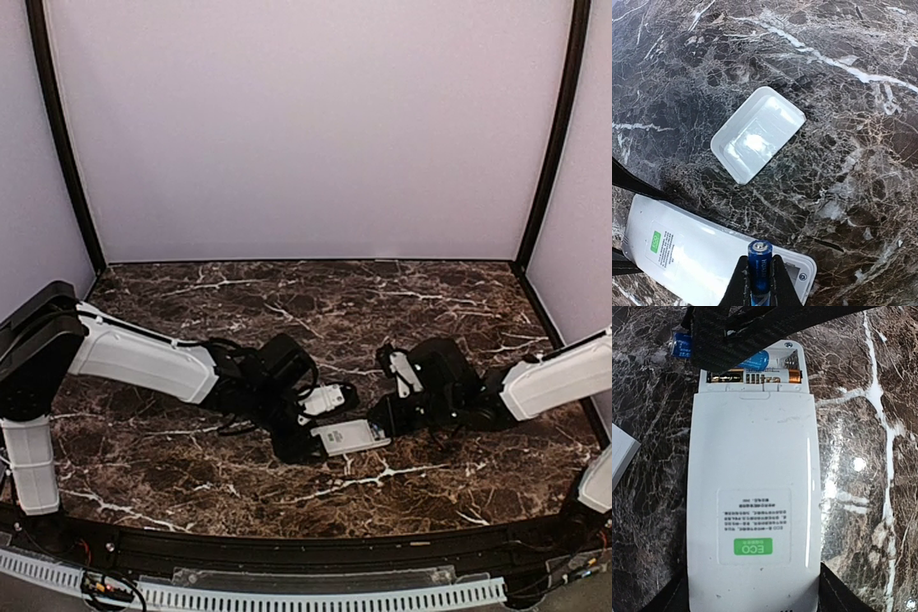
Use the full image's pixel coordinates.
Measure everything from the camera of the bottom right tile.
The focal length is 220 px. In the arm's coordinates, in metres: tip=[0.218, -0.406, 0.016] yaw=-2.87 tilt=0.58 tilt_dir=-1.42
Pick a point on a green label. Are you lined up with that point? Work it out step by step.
Green label: at (753, 546)
Going straight down, the gripper lands at: (753, 575)
Error right in the picture ≈ -0.002 m
Error up in the picture ≈ 0.018 m
Picture right, in the arm's axes = (cos(yaw), sin(yaw)) = (cos(-2.87), sin(-2.87)) = (-0.963, -0.268)
Picture up, in the arm's axes = (-sin(yaw), cos(yaw)) = (0.268, -0.963)
Move = error right × picture right + error up × picture up = -0.002 × (-0.963, -0.268) + 0.018 × (0.268, -0.963) = (0.007, -0.017) m
New position = tip + move = (0.218, -0.406) + (0.007, -0.017) = (0.225, -0.423) m
Distance to move = √(0.007² + (-0.017)²) = 0.018 m
Lined up (within 0.02 m)? 0.018 < 0.02, so yes
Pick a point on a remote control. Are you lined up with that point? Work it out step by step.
Remote control: at (751, 497)
Going straight down, the gripper lands at: (753, 575)
Error right in the picture ≈ -0.002 m
Error up in the picture ≈ 0.038 m
Picture right, in the arm's axes = (cos(yaw), sin(yaw)) = (cos(-2.87), sin(-2.87)) = (-0.963, -0.268)
Picture up, in the arm's axes = (-sin(yaw), cos(yaw)) = (0.268, -0.963)
Move = error right × picture right + error up × picture up = -0.002 × (-0.963, -0.268) + 0.038 × (0.268, -0.963) = (0.012, -0.036) m
New position = tip + move = (0.218, -0.406) + (0.012, -0.036) = (0.230, -0.442) m
Distance to move = √(0.012² + (-0.036)²) = 0.038 m
Lined up (within 0.02 m)? 0.038 ≥ 0.02, so no
